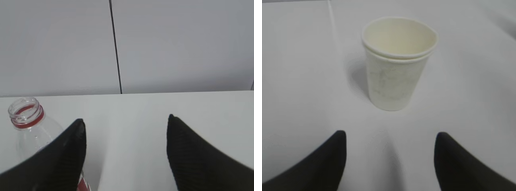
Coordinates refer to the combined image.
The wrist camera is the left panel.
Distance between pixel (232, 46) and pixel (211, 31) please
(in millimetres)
~74 millimetres
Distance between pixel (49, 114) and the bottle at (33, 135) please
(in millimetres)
~334 millimetres
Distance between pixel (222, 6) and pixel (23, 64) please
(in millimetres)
~520 millimetres
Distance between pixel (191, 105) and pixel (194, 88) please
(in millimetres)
~95 millimetres
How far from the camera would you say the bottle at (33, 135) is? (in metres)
Roughly 0.202 metres from the viewpoint.
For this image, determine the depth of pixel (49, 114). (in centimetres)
51.6 centimetres from the camera.
